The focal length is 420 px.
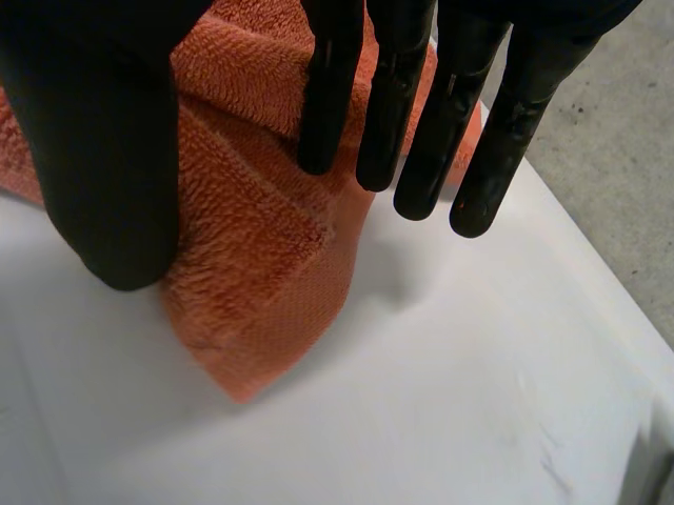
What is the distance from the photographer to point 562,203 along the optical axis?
502mm

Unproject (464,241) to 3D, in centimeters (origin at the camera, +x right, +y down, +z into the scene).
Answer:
(7.6, -0.4, 24.1)

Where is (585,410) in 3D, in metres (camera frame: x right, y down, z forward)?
(0.135, 0.087, 0.220)

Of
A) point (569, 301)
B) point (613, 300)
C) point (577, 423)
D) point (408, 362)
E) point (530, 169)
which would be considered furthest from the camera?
point (530, 169)

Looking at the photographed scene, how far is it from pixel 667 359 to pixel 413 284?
1.282 ft

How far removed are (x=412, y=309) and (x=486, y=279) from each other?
0.261ft

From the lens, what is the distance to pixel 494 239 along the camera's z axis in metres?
0.273

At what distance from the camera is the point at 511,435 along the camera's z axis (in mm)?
167

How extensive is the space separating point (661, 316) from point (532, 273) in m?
0.290

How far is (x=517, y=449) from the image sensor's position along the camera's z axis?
16.5 cm

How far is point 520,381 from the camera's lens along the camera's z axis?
0.639ft

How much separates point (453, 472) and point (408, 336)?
0.049 metres

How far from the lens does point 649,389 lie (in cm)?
31.1

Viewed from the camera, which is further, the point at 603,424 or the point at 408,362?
the point at 603,424

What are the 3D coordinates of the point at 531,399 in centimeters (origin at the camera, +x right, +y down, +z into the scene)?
(9.2, 7.0, 19.2)

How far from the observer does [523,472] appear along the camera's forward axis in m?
0.159

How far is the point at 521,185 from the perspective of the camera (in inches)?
16.49

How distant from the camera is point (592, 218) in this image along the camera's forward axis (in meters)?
0.485

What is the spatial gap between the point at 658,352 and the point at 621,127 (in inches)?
9.54

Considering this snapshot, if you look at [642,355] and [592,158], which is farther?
[592,158]

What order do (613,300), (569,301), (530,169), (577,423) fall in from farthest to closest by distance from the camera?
(530,169) → (613,300) → (569,301) → (577,423)

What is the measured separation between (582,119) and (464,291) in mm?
389

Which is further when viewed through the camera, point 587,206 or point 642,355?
point 587,206
